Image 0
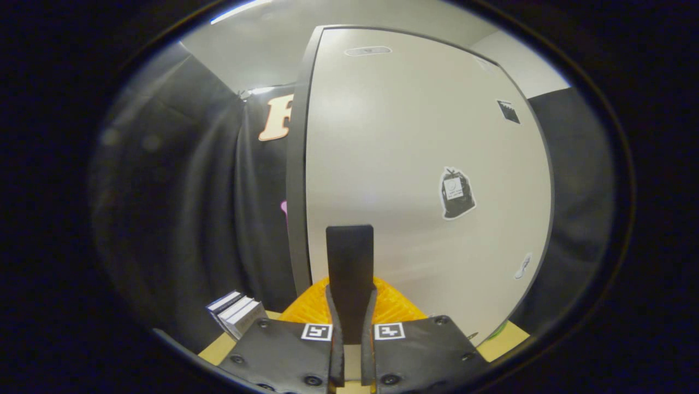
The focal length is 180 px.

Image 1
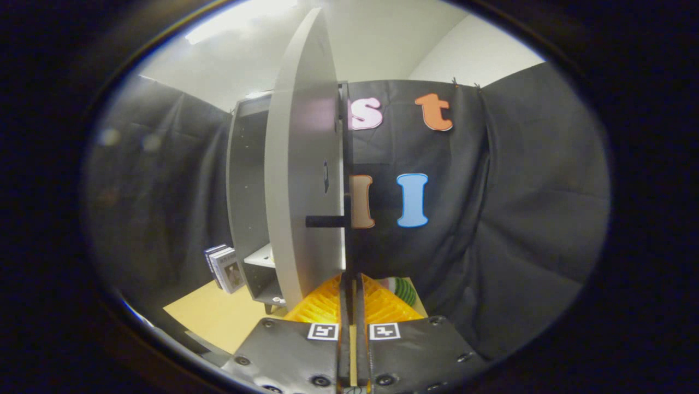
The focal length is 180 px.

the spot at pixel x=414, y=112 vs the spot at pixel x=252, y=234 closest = the spot at pixel x=252, y=234
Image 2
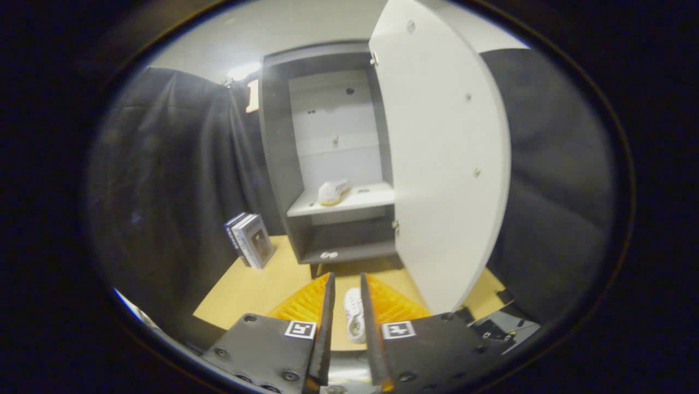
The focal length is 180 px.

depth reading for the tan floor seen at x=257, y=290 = 57.6 cm
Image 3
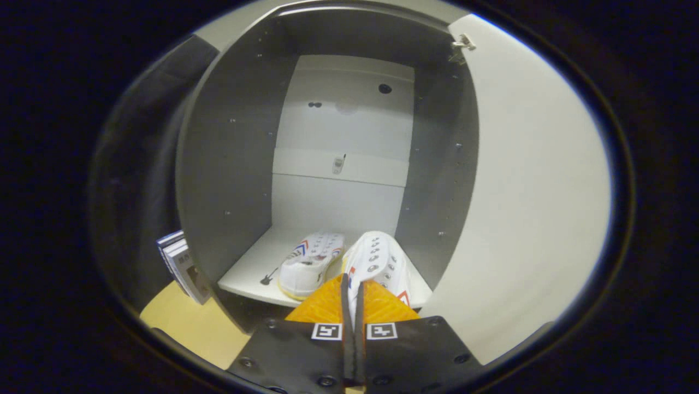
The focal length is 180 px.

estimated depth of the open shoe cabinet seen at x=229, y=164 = 22.2 cm
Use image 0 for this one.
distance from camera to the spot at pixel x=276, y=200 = 68.7 cm
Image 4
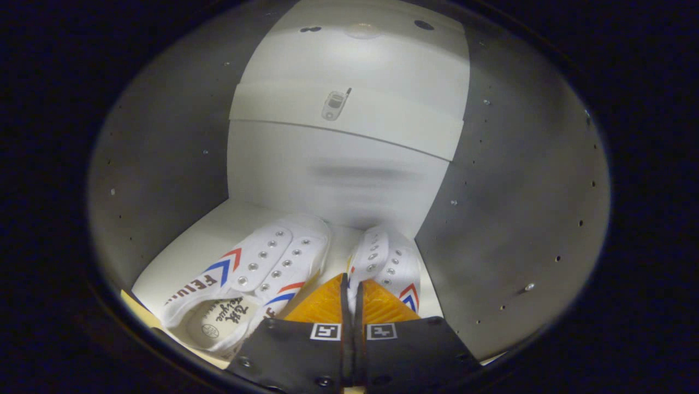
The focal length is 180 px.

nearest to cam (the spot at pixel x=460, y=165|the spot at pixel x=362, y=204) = the spot at pixel x=460, y=165
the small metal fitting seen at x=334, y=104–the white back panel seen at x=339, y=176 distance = 10.9 cm
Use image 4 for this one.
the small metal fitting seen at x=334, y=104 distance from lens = 19.1 cm
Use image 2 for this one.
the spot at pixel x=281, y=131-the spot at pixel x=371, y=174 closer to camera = the spot at pixel x=281, y=131
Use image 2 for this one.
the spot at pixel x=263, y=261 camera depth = 73.1 cm
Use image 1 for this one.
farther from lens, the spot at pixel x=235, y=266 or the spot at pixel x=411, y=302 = the spot at pixel x=235, y=266
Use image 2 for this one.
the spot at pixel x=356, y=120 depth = 68.3 cm
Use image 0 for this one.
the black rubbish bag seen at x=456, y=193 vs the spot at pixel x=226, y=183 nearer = the black rubbish bag seen at x=456, y=193
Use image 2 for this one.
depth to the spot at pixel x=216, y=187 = 76.7 cm
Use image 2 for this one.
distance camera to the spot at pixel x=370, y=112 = 67.2 cm
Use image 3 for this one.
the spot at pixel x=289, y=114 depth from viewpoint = 38.2 cm
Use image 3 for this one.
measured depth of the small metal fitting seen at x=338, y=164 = 42.1 cm
